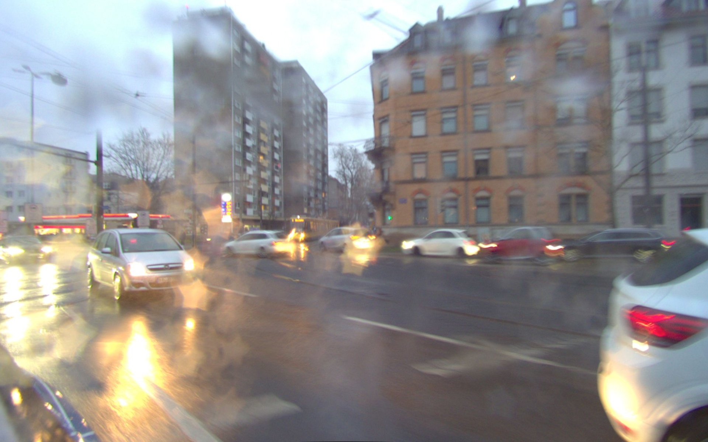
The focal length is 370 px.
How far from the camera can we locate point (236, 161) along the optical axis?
236 ft

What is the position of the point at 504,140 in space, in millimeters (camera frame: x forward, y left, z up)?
(27538, -11681, 5747)

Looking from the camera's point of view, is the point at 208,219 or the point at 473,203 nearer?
the point at 473,203

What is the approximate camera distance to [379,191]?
29610 millimetres

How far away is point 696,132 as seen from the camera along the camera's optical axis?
960 inches

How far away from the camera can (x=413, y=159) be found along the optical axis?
29.4 m

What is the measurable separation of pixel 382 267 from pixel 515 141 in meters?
18.7

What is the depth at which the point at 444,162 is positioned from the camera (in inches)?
1133

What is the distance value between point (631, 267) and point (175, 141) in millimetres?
80325

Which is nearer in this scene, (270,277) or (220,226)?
(270,277)

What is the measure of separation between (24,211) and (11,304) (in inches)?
1096

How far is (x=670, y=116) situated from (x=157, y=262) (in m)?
31.6

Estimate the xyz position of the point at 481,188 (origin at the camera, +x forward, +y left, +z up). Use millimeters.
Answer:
(27881, -10058, 2289)

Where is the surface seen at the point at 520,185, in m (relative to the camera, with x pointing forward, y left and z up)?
(27.19, -12.74, 2.43)

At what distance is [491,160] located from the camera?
27.7 meters

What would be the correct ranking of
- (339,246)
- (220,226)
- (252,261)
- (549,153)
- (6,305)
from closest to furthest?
(6,305) → (252,261) → (339,246) → (549,153) → (220,226)

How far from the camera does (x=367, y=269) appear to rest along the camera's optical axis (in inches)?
546

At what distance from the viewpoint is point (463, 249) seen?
1829 centimetres

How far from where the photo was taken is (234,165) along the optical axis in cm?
7074

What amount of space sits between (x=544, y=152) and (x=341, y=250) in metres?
16.4

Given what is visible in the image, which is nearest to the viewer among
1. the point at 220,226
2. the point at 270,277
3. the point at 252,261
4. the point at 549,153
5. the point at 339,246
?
the point at 270,277

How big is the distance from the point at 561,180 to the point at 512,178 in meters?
3.22

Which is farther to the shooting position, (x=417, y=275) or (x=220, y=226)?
(x=220, y=226)
